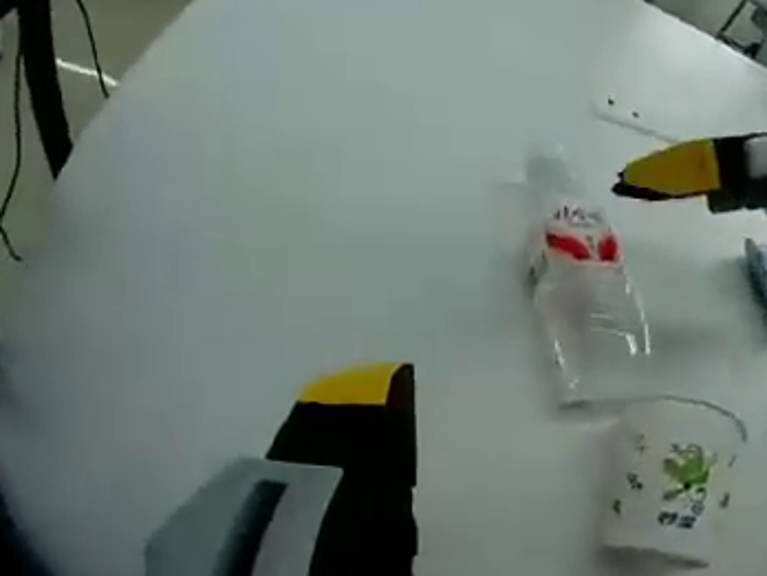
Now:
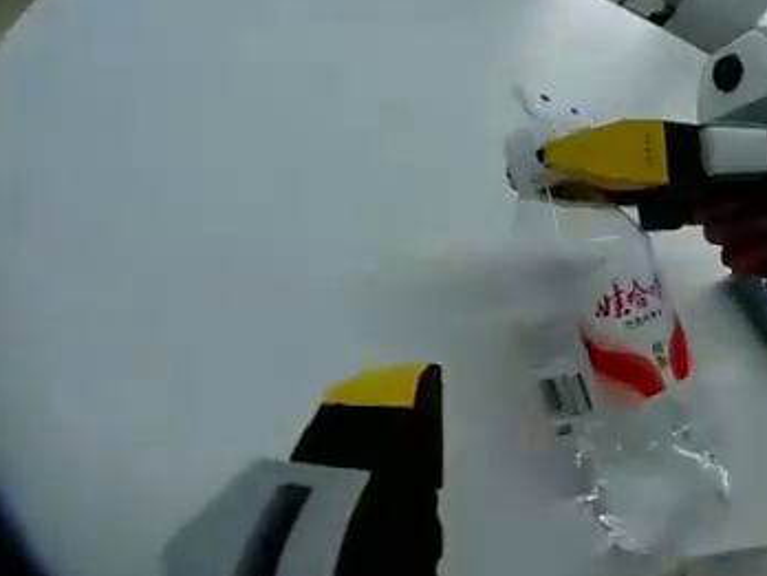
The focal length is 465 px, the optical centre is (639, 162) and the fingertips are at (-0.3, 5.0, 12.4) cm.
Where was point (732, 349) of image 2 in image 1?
[733, 324]
